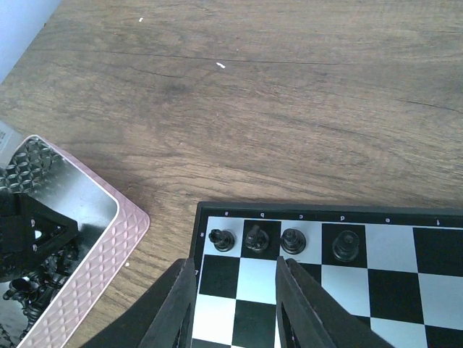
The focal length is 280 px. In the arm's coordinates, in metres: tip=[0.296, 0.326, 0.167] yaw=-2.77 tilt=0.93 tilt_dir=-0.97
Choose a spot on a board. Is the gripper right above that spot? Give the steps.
Board: at (401, 286)
Where the gripper would land: (287, 297)
Gap right in the picture ≈ 0.080 m
Gap up in the picture ≈ 0.006 m
Picture right, in the arm's axes = (cos(yaw), sin(yaw)) = (cos(-2.77), sin(-2.77)) = (-0.932, -0.363)
Picture up, in the arm's axes = (-sin(yaw), cos(yaw)) = (0.363, -0.932)
Move = gap right × picture right + gap up × picture up = 0.080 × (-0.932, -0.363) + 0.006 × (0.363, -0.932) = (-0.072, -0.035) m
Target = tip + move = (0.296, 0.326) + (-0.072, -0.035) = (0.224, 0.291) m
Length of the move = √((-0.072)² + (-0.035)²) = 0.080 m
Lined up (within 0.02 m)? 0.080 ≥ 0.02, so no
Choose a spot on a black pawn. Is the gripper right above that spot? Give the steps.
Black pawn: at (346, 243)
Where the gripper would land: (287, 297)
Gap right in the picture ≈ 0.048 m
Gap up in the picture ≈ 0.036 m
Picture right, in the arm's axes = (cos(yaw), sin(yaw)) = (cos(-2.77), sin(-2.77)) = (-0.932, -0.363)
Picture up, in the arm's axes = (-sin(yaw), cos(yaw)) = (0.363, -0.932)
Move = gap right × picture right + gap up × picture up = 0.048 × (-0.932, -0.363) + 0.036 × (0.363, -0.932) = (-0.032, -0.051) m
Target = tip + move = (0.296, 0.326) + (-0.032, -0.051) = (0.264, 0.275) m
Length of the move = √((-0.032)² + (-0.051)²) = 0.060 m
Lined up (within 0.02 m)? 0.060 ≥ 0.02, so no
